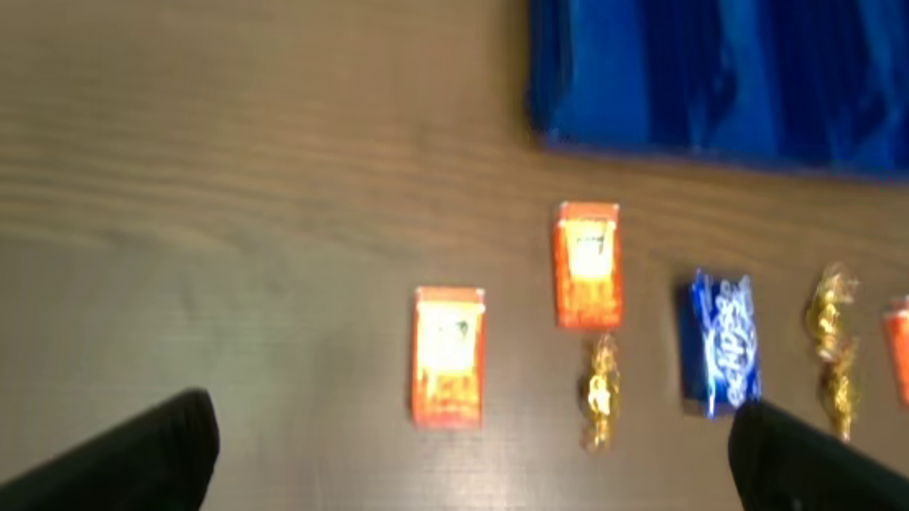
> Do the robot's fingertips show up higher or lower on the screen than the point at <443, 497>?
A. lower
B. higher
B. higher
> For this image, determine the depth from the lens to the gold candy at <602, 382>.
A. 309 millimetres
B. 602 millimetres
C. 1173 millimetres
A. 309 millimetres
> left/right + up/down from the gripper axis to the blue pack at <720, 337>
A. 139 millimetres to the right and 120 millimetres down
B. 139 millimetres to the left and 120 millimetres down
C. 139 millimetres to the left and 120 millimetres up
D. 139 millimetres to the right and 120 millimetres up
A. 139 millimetres to the right and 120 millimetres down
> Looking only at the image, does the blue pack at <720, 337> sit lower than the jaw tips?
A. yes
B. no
B. no
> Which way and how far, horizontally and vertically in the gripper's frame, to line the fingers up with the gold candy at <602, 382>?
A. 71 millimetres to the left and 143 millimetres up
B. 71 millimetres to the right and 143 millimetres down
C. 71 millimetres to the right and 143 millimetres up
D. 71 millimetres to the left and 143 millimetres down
B. 71 millimetres to the right and 143 millimetres down
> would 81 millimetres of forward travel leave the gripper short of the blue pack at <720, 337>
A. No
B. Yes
B. Yes
